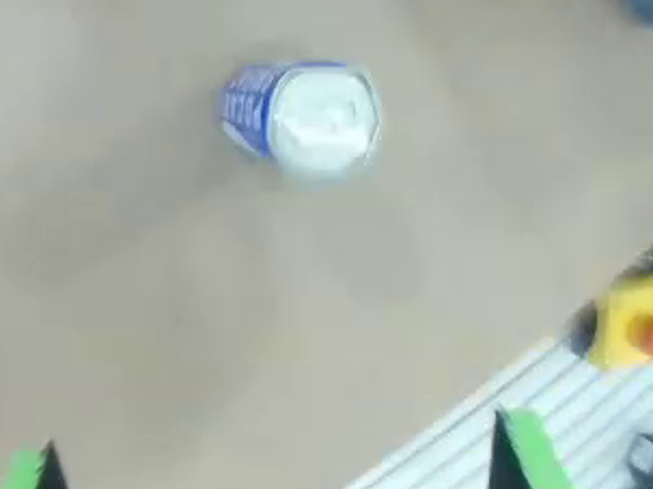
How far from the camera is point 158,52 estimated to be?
0.42m

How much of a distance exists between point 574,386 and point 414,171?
1.188 ft

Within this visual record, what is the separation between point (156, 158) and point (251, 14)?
100mm

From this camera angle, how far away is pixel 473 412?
702 millimetres

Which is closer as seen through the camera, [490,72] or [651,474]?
[490,72]

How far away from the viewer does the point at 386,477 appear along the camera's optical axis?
0.69 metres

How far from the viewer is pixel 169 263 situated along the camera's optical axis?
45.0 cm

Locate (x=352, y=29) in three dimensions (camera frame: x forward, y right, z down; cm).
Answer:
(45.3, 1.7, -12.8)

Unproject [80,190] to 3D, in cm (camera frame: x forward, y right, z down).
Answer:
(42.6, -13.9, -3.1)

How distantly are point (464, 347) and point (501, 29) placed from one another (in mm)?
214

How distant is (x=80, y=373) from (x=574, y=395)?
491 mm

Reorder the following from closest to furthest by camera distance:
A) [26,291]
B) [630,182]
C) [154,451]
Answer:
[26,291]
[154,451]
[630,182]

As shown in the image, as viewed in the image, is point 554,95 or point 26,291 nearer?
point 26,291

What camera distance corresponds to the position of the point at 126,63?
1.372 feet

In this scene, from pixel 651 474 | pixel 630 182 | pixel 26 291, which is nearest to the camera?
pixel 26 291

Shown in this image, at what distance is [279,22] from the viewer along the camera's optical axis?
44.0 cm

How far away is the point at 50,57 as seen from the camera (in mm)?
405

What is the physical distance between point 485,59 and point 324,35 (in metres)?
0.11

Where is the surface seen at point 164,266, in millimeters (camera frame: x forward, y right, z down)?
(450, -95, 13)

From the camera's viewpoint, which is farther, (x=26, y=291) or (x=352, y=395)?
(x=352, y=395)

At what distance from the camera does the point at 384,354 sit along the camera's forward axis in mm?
506

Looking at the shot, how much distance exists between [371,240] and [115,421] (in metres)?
0.20

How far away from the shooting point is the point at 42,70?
1.328ft
